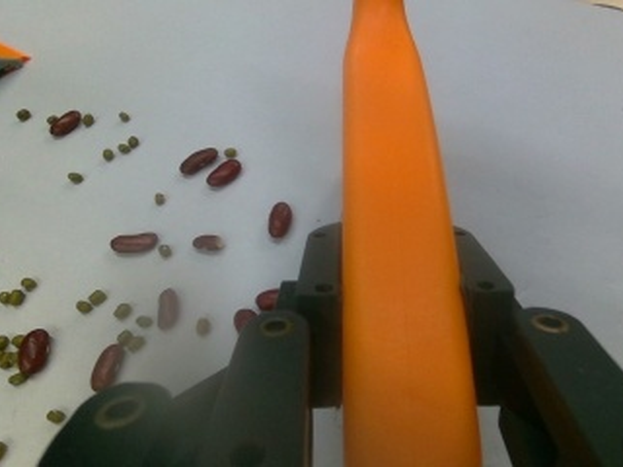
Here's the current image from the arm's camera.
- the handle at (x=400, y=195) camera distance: 3 in
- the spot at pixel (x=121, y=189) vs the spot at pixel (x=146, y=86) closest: the spot at pixel (x=121, y=189)
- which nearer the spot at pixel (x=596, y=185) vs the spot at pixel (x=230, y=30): the spot at pixel (x=596, y=185)
